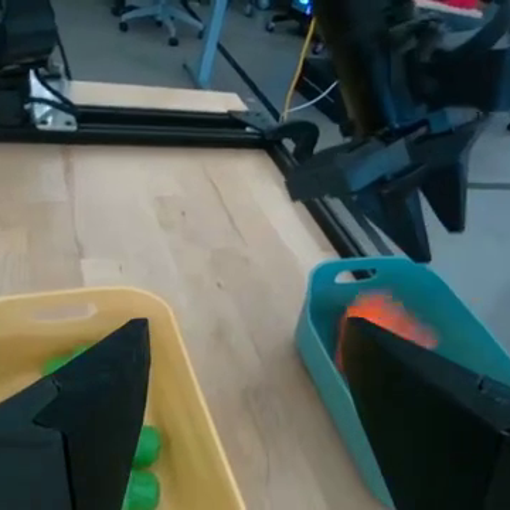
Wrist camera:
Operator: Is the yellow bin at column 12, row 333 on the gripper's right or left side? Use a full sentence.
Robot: Aligning the TCP with the yellow bin requires a shift to the left.
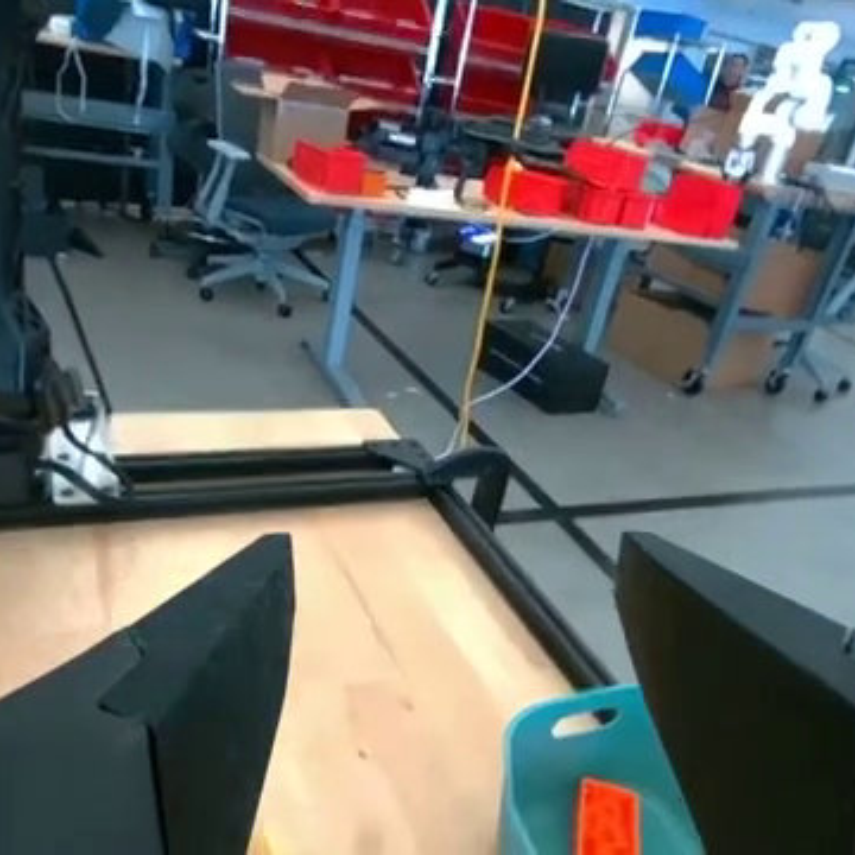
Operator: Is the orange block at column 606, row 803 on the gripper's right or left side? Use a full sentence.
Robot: Aligning the TCP with the orange block at column 606, row 803 requires a shift to the right.
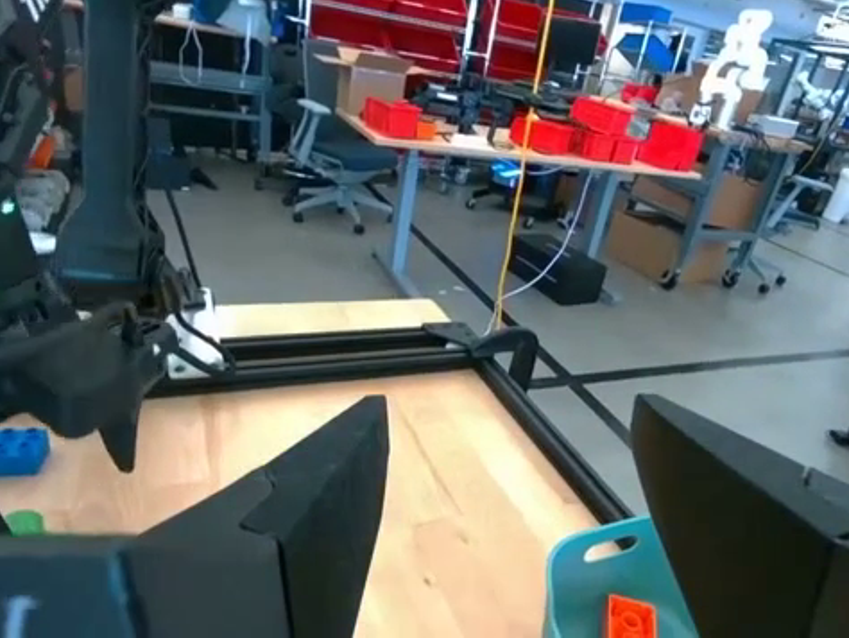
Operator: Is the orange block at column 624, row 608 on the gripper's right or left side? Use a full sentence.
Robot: Aligning the TCP with the orange block at column 624, row 608 requires a shift to the right.
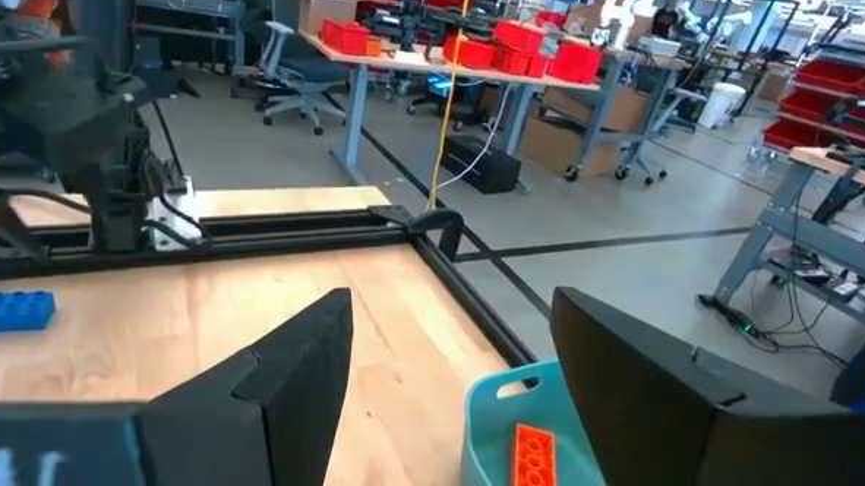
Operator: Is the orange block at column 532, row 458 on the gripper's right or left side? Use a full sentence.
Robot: Aligning the TCP with the orange block at column 532, row 458 requires a shift to the right.
